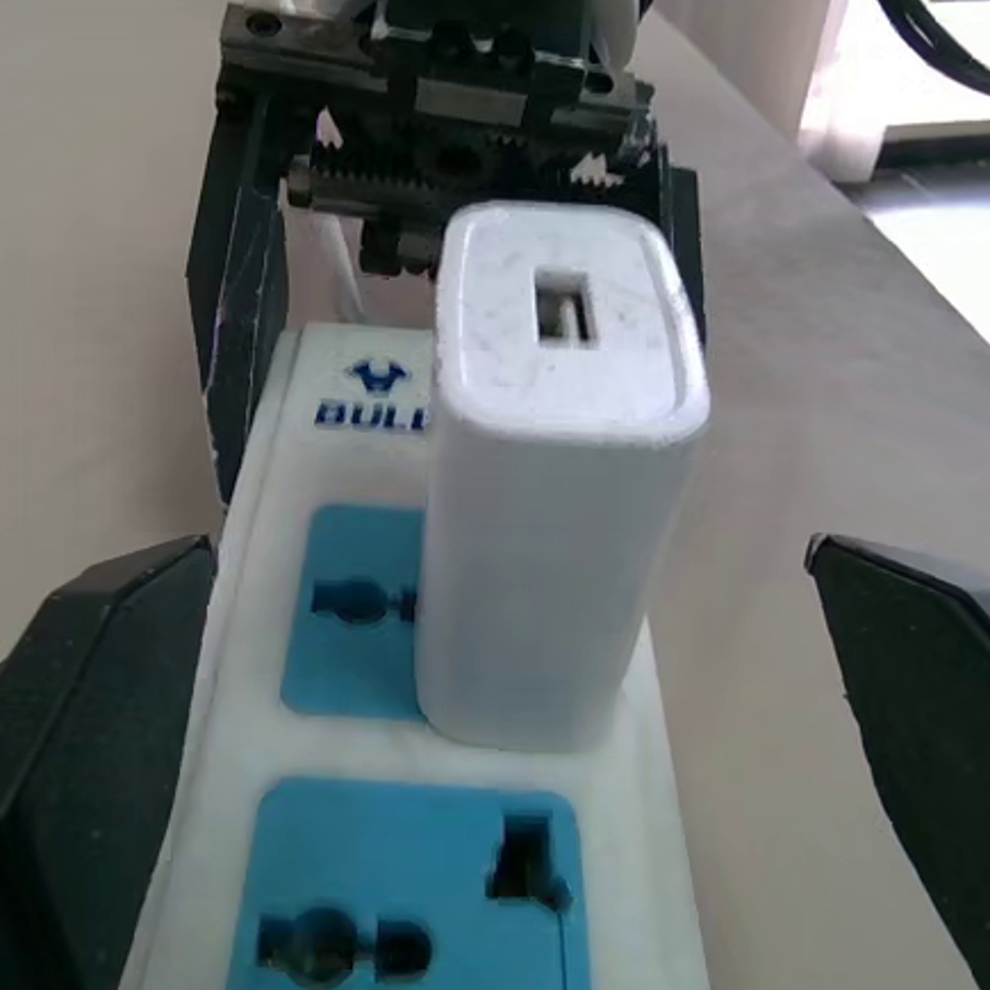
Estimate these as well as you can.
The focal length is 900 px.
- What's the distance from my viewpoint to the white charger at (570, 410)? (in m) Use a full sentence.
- The camera sees the white charger at (570, 410) at a depth of 0.080m.
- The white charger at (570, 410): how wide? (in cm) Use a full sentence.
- To grasp the white charger at (570, 410), the gripper must open about 2.3cm.
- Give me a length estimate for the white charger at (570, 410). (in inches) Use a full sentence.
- Judging from the image, the white charger at (570, 410) is about 2.5in long.
